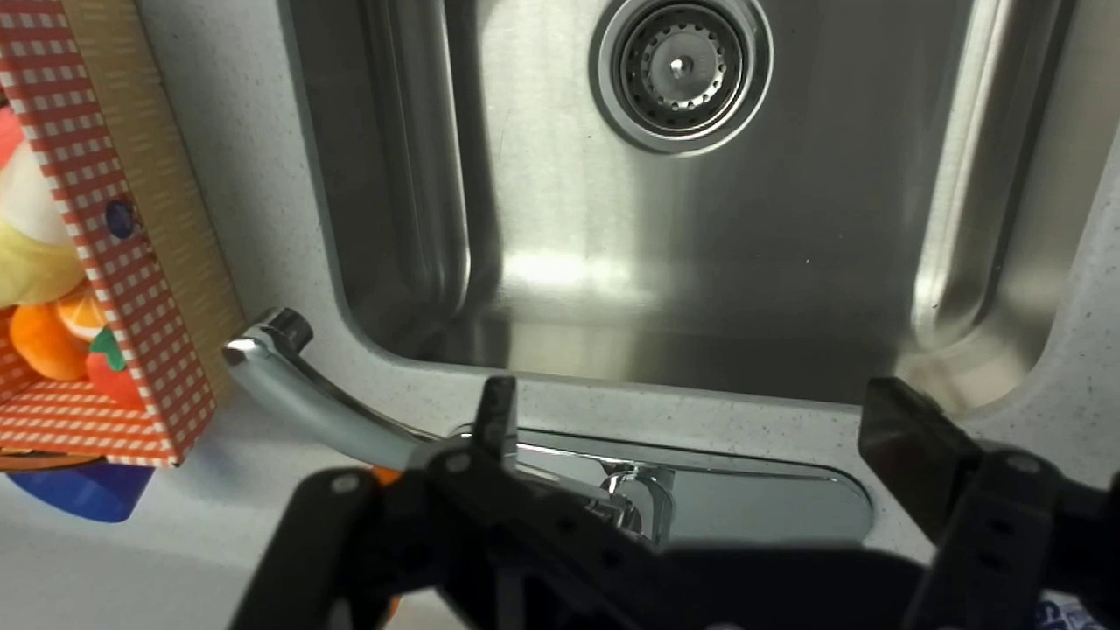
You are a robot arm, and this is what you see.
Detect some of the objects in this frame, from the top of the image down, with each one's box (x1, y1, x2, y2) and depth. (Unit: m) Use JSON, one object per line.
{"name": "stainless steel sink", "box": [289, 0, 1120, 410], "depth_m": 0.443}
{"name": "metal sink drain", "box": [593, 0, 773, 152], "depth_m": 0.447}
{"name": "red checkered box", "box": [0, 0, 242, 466], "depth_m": 0.292}
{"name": "yellow toy fruit", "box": [0, 141, 84, 308], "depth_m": 0.322}
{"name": "orange toy fruit", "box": [55, 283, 107, 341], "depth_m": 0.365}
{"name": "orange toy fruit", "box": [9, 304, 87, 381], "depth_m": 0.376}
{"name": "chrome faucet", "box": [223, 309, 866, 548], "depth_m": 0.364}
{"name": "blue plastic object", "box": [9, 464, 154, 522], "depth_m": 0.407}

